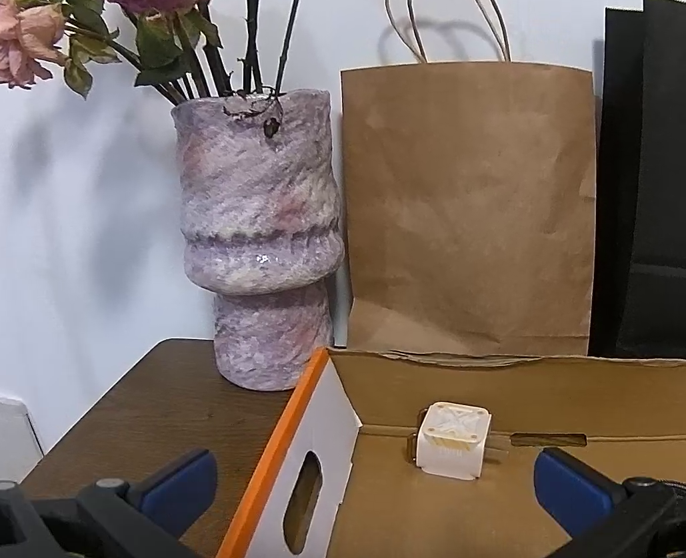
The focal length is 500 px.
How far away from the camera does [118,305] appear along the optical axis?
55.7cm

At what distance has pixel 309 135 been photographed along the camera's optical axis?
351mm

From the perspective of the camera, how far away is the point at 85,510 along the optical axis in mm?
77

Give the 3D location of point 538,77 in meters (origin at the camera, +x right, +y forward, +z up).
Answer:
(0.144, 0.336, 0.157)

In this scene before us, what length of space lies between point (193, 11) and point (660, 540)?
34.4cm

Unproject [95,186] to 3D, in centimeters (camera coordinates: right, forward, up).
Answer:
(-28.2, 51.3, 11.0)

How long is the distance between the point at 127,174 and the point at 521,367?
0.436 m

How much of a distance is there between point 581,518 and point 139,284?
0.533 metres

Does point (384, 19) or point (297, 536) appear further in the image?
point (384, 19)

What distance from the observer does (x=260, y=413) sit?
1.252ft

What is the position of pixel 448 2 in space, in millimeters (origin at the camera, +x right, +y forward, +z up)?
(86, 380, 243)

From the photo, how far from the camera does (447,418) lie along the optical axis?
0.306m

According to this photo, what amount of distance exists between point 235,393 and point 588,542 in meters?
0.372

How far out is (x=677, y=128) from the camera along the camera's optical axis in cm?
27.6

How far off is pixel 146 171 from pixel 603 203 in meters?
0.442

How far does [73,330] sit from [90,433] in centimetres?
28.4

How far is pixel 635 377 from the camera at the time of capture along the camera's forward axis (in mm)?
295

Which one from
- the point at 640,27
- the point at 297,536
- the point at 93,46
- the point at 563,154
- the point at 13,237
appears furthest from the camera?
the point at 13,237

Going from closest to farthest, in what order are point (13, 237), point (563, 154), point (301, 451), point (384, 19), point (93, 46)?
point (301, 451) → point (93, 46) → point (563, 154) → point (384, 19) → point (13, 237)

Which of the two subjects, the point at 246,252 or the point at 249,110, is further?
the point at 246,252

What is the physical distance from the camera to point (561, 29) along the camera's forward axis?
0.364 meters

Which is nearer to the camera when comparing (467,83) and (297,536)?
(297,536)

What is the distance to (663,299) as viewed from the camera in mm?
310
